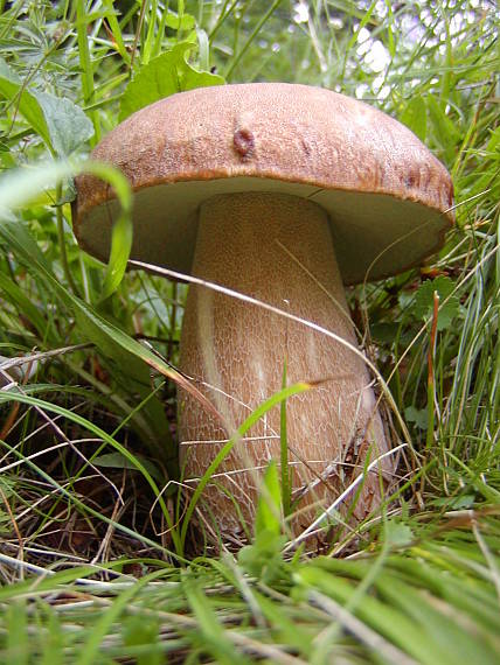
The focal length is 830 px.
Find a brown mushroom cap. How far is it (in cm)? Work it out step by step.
Location: (270, 160)
Edge pixels: (77, 177), (449, 184)
Size in the image = sqrt((449 - 77)**2 + (184 - 177)**2) = 372 px
Physical size ~ 11.2 cm
Depth = focal length * physical size / size in the image = 830 * 11.2 / 372 = 25.0 cm
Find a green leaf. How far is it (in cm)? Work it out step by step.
Location: (165, 79)
Edge pixels: (122, 100), (221, 76)
Size in the image = sqrt((221 - 122)**2 + (100 - 76)**2) = 102 px
Physical size ~ 3.7 cm
Depth = focal length * physical size / size in the image = 830 * 3.7 / 102 = 30.1 cm
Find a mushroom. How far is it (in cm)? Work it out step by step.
Location: (280, 251)
Edge pixels: (252, 86), (298, 531)
Size in the image = sqrt((298 - 252)**2 + (531 - 86)**2) = 447 px
Physical size ~ 14.9 cm
Depth = focal length * physical size / size in the image = 830 * 14.9 / 447 = 27.7 cm
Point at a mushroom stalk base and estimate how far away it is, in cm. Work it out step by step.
Location: (259, 357)
Edge pixels: (252, 193), (294, 532)
Size in the image = sqrt((294 - 252)**2 + (532 - 193)**2) = 342 px
Physical size ~ 11.6 cm
Depth = focal length * physical size / size in the image = 830 * 11.6 / 342 = 28.2 cm
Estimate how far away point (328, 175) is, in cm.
24.0
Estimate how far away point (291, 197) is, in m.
0.285
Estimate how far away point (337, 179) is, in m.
0.241
